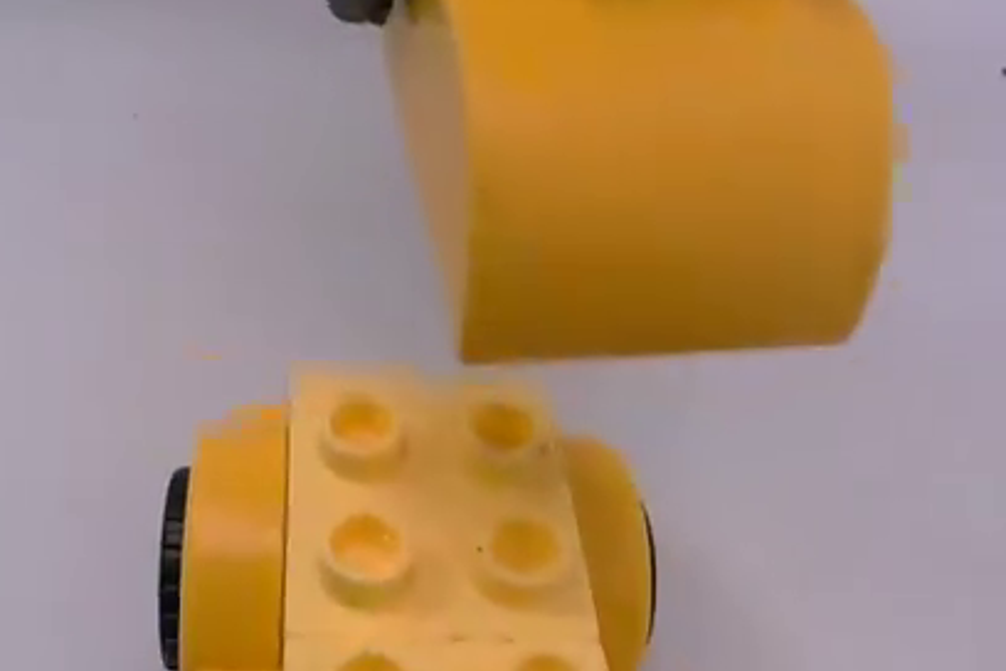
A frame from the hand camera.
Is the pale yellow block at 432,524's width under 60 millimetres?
Yes.
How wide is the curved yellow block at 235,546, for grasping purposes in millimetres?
11
